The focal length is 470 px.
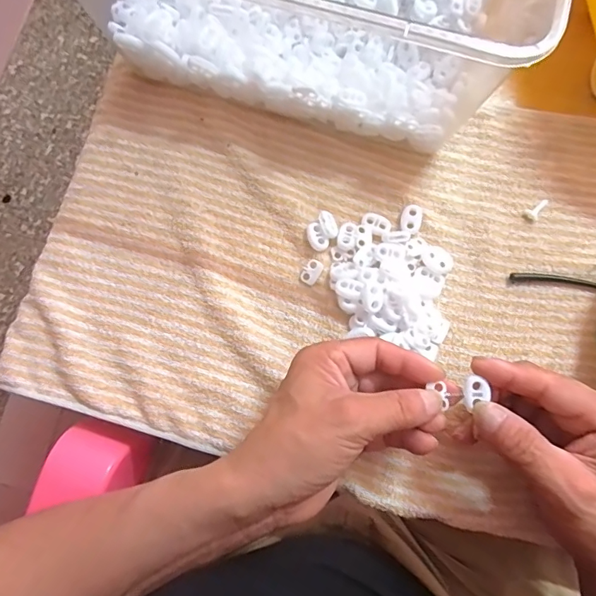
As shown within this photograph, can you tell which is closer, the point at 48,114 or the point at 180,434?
the point at 180,434

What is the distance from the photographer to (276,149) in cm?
37.6

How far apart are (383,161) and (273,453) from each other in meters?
0.242

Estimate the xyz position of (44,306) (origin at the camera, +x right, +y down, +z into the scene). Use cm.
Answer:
(-18.5, 0.6, 34.4)

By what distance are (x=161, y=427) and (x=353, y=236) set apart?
0.194 meters

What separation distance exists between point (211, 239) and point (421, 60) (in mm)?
214

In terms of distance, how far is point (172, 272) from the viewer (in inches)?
13.97

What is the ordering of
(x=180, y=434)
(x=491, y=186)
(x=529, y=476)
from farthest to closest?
(x=491, y=186) > (x=180, y=434) > (x=529, y=476)

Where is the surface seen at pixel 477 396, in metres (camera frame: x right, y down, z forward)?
(0.107, 0.059, 0.280)

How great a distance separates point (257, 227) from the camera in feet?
1.187

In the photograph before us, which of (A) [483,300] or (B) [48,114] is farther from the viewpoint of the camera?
(B) [48,114]

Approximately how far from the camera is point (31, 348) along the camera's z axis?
34.2cm

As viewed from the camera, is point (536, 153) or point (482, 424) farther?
point (536, 153)

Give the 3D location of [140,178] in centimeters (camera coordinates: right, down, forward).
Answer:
(-12.4, -9.4, 37.2)

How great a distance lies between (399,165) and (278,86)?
0.110 metres

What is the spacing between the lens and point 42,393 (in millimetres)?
334

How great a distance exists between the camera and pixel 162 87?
1.250 ft

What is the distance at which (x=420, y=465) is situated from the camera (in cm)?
32.3

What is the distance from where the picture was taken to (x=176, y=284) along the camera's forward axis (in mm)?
353

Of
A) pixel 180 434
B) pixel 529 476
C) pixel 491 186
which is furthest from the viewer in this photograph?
pixel 491 186

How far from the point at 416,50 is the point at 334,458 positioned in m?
0.310

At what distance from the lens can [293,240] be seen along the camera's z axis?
0.358m
